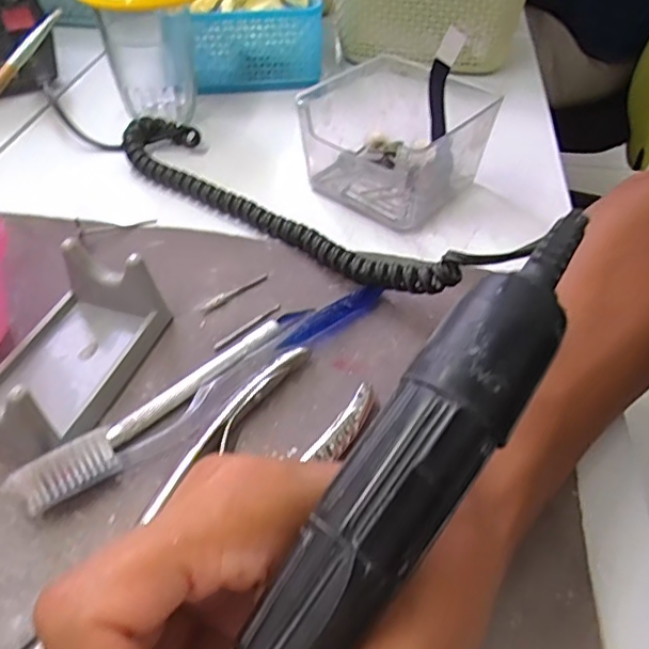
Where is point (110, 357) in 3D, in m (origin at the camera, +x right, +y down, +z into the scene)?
(-0.101, 0.015, 0.291)

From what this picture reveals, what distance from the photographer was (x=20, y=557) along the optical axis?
227 mm

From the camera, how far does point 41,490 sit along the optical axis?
232 millimetres

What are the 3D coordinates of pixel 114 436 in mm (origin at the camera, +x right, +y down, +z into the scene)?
(-87, 46, 256)

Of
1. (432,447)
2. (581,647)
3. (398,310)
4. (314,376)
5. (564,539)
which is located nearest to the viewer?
(432,447)

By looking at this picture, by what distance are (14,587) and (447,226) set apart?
0.948ft

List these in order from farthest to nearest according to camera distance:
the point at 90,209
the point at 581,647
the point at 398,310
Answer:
the point at 90,209 → the point at 398,310 → the point at 581,647

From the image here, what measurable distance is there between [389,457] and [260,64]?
16.94 inches

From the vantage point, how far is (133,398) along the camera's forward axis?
279mm

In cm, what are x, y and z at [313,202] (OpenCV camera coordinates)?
(-0.7, -8.1, 39.8)

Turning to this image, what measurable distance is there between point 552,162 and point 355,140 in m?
0.143

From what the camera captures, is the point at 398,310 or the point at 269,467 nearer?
the point at 269,467

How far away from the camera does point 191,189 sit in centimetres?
38.8

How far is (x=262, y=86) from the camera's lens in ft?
1.635

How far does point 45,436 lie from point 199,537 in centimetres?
13.5

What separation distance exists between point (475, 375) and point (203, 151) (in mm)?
353

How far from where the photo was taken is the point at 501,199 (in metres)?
0.393

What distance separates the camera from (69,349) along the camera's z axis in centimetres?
29.6

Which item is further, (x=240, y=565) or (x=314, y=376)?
(x=314, y=376)

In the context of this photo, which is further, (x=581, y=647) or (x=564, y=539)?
(x=564, y=539)

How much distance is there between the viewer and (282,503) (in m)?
0.144

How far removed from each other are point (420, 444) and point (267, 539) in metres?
0.041

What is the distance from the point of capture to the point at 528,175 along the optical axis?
0.429 m
